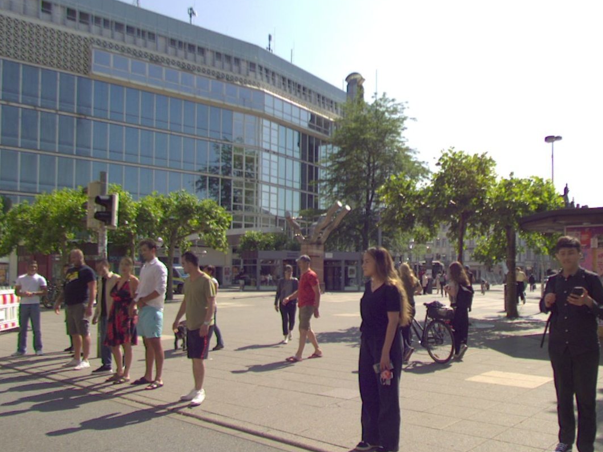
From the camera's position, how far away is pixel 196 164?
69168mm

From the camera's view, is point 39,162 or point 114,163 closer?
point 39,162

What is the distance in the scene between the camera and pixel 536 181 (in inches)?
691

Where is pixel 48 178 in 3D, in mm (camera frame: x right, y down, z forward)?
(-25164, -4540, 59495)

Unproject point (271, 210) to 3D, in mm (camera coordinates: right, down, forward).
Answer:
(-3847, -1973, 76738)

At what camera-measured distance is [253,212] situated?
7283 cm

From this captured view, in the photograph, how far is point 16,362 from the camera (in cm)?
1028

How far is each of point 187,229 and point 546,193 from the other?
22171 millimetres

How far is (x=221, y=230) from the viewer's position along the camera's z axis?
3128cm

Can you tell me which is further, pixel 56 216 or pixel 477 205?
pixel 56 216

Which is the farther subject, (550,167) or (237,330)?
(550,167)

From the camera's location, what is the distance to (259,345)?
1208 centimetres

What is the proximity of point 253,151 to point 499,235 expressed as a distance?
56.3 meters

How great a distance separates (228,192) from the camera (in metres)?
71.5

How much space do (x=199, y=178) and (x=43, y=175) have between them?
1666 cm

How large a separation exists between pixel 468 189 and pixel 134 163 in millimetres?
55763

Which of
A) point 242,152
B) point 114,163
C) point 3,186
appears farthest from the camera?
point 242,152

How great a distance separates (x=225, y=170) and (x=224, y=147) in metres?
2.73

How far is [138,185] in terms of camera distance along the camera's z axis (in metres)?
64.4

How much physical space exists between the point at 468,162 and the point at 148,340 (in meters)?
10.5

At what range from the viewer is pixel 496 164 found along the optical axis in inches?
583

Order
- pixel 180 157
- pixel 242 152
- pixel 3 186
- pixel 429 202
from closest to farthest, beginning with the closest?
pixel 429 202, pixel 3 186, pixel 180 157, pixel 242 152

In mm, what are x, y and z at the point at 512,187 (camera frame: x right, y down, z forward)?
(5669, -1020, 14879)
